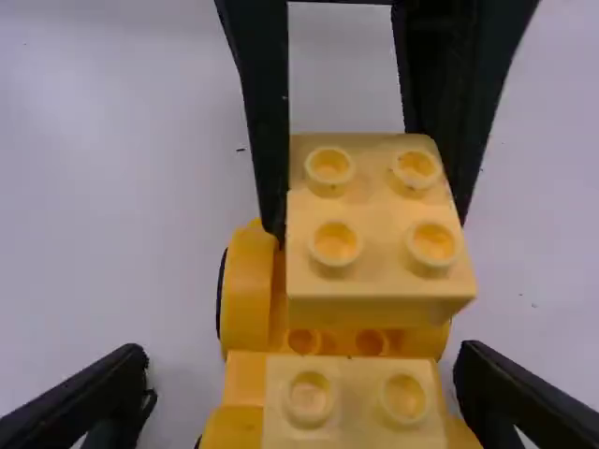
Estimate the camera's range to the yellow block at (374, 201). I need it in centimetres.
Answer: About 7.0 centimetres
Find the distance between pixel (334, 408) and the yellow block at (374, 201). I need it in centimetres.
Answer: About 3.7 centimetres
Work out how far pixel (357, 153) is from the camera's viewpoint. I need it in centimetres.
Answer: About 7.6 centimetres
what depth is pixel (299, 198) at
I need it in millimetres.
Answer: About 69 millimetres
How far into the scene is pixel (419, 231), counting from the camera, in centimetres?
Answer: About 6.6 centimetres
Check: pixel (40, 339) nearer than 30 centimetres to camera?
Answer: Yes
